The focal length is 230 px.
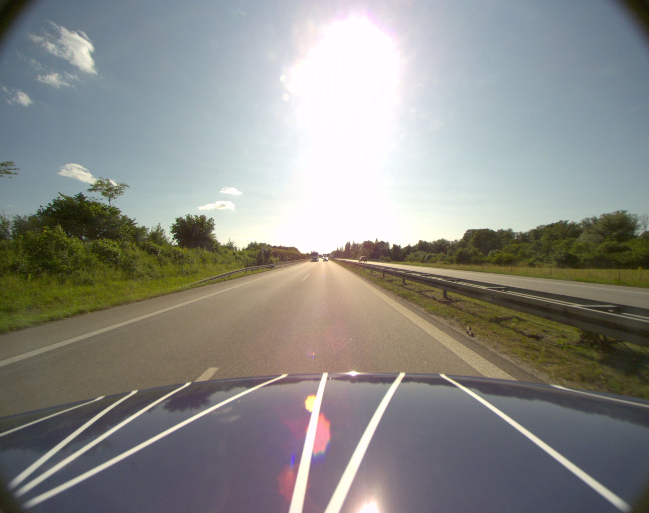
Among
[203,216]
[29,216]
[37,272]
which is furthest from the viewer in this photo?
[203,216]

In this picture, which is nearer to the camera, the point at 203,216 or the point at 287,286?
the point at 287,286

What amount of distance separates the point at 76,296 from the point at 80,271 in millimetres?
2007

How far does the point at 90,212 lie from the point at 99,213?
47.5 inches

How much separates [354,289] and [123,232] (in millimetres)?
17194

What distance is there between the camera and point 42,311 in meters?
8.43

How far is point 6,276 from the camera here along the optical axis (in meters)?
8.85

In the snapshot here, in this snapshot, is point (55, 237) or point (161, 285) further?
point (161, 285)

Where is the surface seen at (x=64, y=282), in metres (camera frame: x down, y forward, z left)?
(1.04, 10.27, 11.78)

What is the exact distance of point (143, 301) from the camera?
9.71m

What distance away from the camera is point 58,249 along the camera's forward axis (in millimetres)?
11071

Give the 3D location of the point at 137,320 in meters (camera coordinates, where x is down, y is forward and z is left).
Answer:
(1.83, 6.75, 5.58)

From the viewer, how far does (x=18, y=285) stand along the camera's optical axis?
348 inches

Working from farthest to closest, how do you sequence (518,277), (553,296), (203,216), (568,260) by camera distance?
(568,260) → (203,216) → (518,277) → (553,296)

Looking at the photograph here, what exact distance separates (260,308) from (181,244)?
22282 millimetres

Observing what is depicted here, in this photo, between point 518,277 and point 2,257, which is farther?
point 518,277

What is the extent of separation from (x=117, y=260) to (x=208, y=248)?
15965 mm

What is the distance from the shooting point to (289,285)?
13.6 meters

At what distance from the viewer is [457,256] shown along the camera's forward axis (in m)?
73.3

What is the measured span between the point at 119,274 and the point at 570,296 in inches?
857

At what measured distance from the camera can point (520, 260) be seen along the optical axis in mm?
57838

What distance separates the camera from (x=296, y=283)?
47.4 feet

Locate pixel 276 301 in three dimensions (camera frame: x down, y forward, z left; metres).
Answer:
(1.65, 8.79, 1.91)
